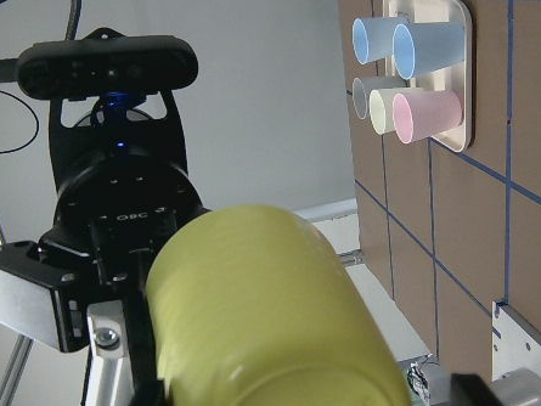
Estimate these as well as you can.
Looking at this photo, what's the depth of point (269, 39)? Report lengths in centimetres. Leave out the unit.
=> 218.6
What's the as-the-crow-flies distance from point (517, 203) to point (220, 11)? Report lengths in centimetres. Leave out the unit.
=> 164.1
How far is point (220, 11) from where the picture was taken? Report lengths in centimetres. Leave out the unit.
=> 212.4
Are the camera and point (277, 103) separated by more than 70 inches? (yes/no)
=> yes
